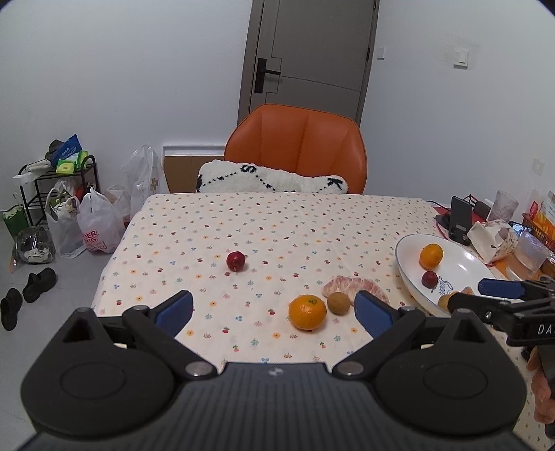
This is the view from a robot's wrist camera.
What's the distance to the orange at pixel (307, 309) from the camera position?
It's 0.25 m away.
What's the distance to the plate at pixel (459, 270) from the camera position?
It's 0.36 m away.
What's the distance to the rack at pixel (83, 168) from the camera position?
It's 1.28 m away.
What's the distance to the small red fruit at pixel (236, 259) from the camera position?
It's 0.32 m away.
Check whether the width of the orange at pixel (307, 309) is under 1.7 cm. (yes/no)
No.
